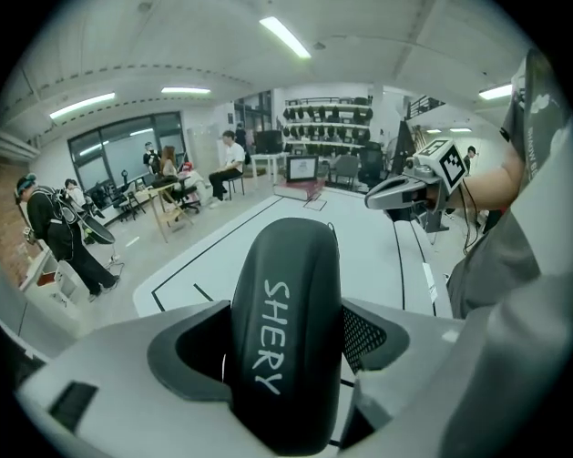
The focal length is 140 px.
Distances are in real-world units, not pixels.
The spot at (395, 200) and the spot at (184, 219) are 274.2 centimeters apart.
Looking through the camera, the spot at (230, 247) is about 32.7 centimeters away.
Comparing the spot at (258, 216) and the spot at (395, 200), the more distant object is the spot at (258, 216).
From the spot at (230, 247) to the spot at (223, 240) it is 3.8 centimeters.
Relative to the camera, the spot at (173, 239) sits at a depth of 165.5 centimeters.
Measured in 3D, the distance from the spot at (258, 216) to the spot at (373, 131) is 368.5 centimeters.
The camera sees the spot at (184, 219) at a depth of 209.1 centimeters.
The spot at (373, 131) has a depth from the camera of 249.0 centimeters.
